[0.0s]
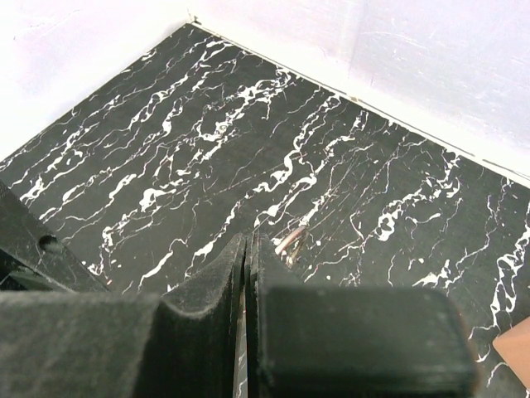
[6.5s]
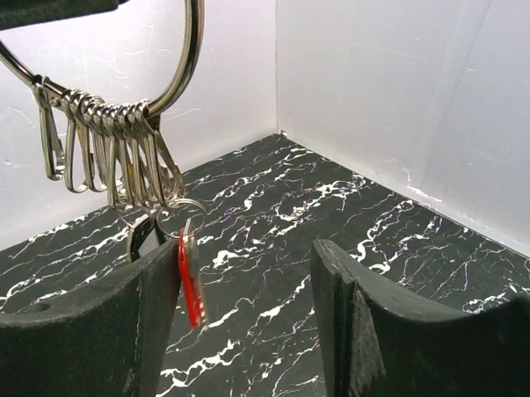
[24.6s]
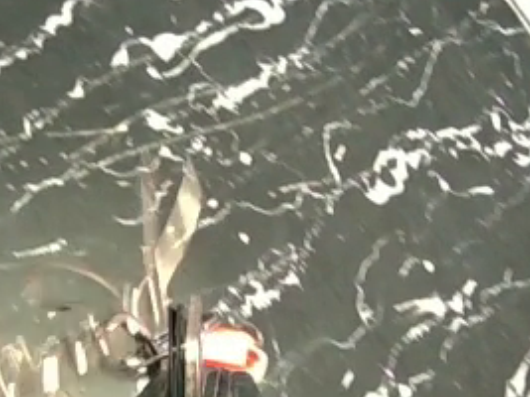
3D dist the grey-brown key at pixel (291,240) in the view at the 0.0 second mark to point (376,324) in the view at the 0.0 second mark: 40.6 centimeters
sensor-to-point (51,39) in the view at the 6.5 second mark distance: 51.3 centimeters
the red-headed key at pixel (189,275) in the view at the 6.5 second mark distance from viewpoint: 13.7 centimeters
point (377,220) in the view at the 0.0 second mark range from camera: 45.6 centimeters
